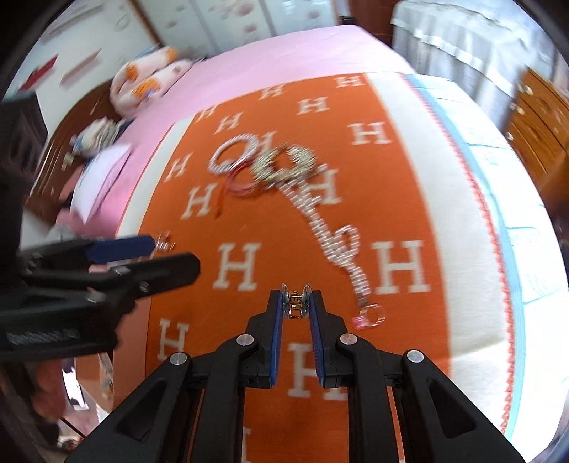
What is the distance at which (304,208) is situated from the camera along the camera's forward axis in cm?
24.5

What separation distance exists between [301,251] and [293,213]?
0.05 metres

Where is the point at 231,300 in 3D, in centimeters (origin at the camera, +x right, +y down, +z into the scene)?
(-6.1, 5.9, 21.6)

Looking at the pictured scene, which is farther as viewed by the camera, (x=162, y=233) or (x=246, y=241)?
(x=162, y=233)

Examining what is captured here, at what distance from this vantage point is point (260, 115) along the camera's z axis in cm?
36.3

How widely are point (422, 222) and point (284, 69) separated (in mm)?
1014

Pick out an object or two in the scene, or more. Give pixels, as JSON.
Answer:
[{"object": "chain", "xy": [331, 235]}, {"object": "clear pink ring", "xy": [372, 316]}]

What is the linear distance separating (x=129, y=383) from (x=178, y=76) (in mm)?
2490

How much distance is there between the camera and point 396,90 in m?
0.33

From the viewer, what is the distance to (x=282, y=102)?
37.0 cm

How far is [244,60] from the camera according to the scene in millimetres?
1085

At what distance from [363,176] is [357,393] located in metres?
0.24

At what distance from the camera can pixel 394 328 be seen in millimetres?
169

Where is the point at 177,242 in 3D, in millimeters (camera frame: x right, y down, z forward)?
(-153, -1, 268)

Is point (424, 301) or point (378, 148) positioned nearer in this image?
point (424, 301)

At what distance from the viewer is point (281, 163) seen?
286mm

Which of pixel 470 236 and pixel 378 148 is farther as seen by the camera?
pixel 378 148

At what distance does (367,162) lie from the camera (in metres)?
0.26
